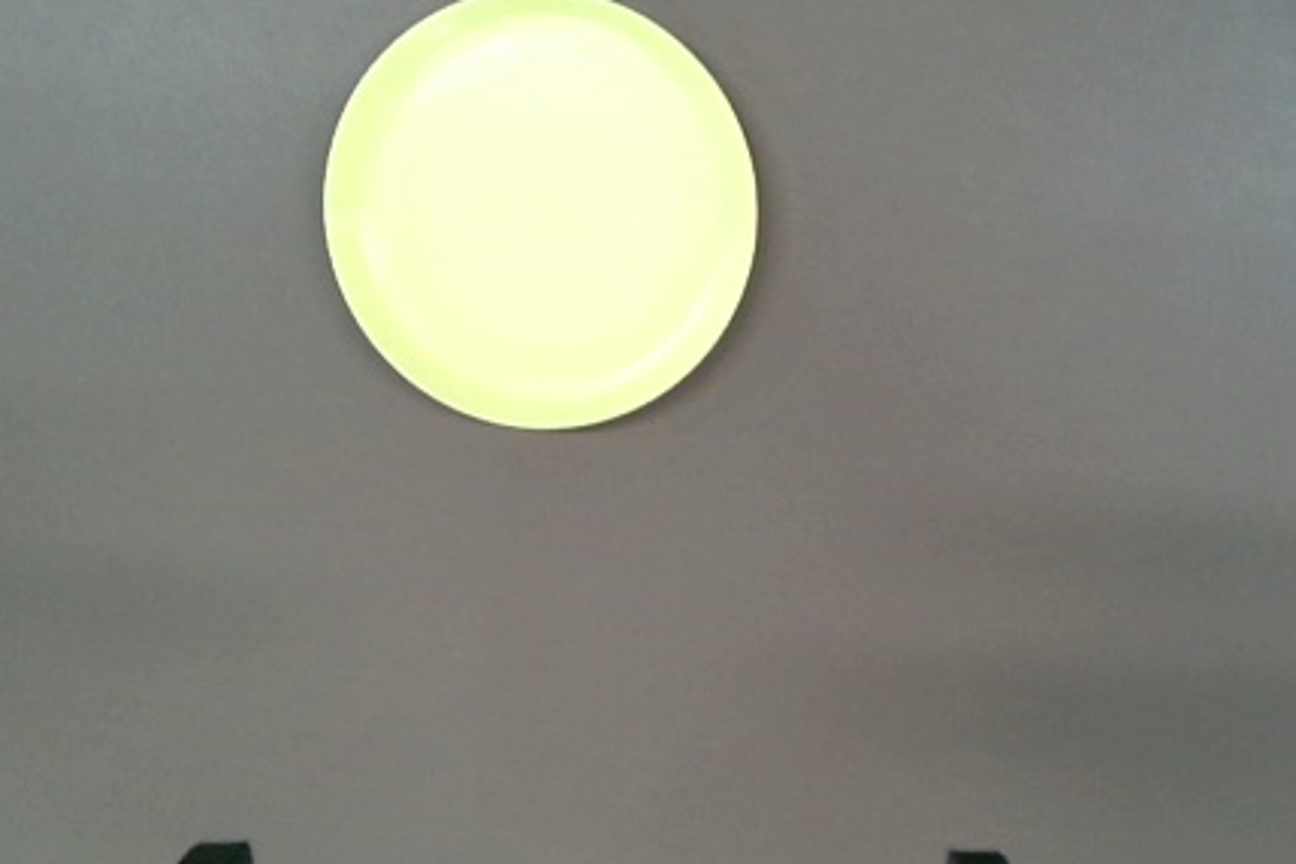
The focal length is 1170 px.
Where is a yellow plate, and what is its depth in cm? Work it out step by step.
Location: (542, 209)
Edges: (324, 209), (759, 209)
Span in pixels = 759 - 324 = 435 px
True span ≈ 18.7 cm
Distance = focal length * true span / span in pixels = 1170 * 18.7 / 435 = 50.3 cm
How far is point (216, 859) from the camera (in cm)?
14.1
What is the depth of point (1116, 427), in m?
0.527
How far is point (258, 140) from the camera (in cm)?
51.1
